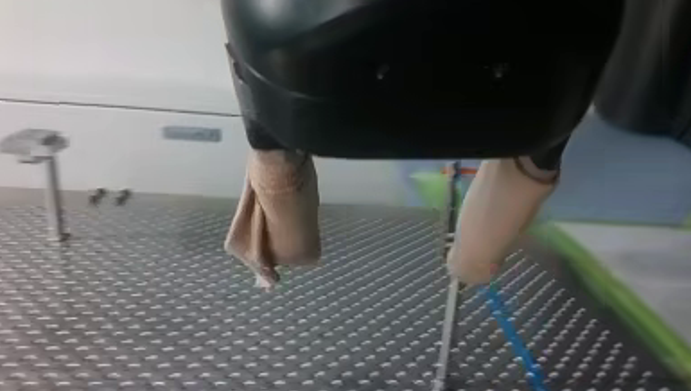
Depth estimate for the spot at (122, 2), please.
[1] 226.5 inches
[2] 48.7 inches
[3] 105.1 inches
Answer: [2] 48.7 inches
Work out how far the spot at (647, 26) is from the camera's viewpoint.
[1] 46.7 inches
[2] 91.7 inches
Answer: [1] 46.7 inches
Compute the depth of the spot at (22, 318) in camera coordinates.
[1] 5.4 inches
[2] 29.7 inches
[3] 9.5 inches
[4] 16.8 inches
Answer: [4] 16.8 inches
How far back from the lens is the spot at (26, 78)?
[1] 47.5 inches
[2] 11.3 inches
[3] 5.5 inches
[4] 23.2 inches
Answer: [1] 47.5 inches
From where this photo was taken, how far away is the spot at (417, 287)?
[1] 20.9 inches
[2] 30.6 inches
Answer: [1] 20.9 inches
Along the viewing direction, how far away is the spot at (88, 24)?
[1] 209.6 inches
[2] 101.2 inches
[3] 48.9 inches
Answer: [3] 48.9 inches
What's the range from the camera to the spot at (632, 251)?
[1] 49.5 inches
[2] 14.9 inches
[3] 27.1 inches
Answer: [3] 27.1 inches
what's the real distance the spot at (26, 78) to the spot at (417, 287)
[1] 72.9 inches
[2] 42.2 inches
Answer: [2] 42.2 inches
